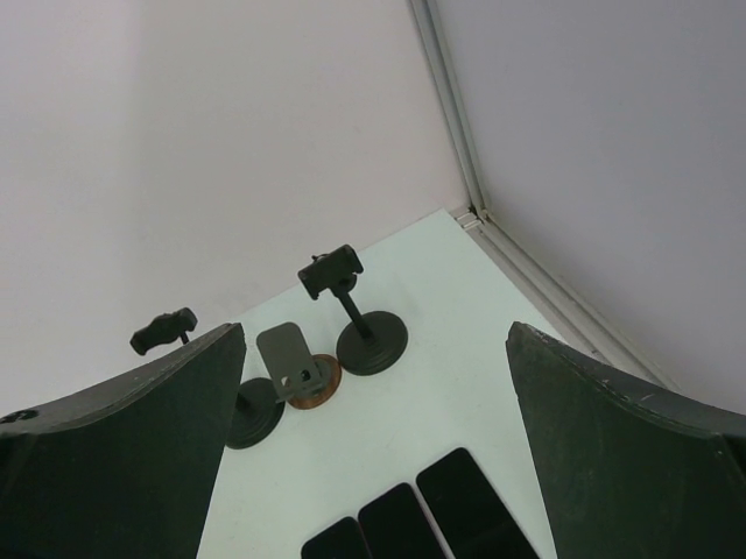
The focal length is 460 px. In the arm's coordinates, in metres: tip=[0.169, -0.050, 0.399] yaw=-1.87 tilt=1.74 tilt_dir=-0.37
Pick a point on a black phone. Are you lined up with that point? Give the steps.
Black phone: at (340, 542)
Spot straight below the gripper: below the image
Error right in the image: about -0.202 m
Error up in the image: about 0.091 m
Image right, in the arm's axes = (cos(yaw), sin(yaw)) = (cos(-1.87), sin(-1.87)) = (-0.295, -0.956)
Image up, in the arm's axes = (-sin(yaw), cos(yaw)) = (0.956, -0.295)
Move = error right * image right + error up * image up = -0.202 * (-0.295, -0.956) + 0.091 * (0.956, -0.295) = (0.147, 0.166) m
Goal = tip + move = (0.169, -0.050) + (0.147, 0.166) = (0.316, 0.116) m
Distance to move = sqrt(0.147^2 + 0.166^2) = 0.222 m
Lined up (within 0.02 m)? 0.222 >= 0.02, so no
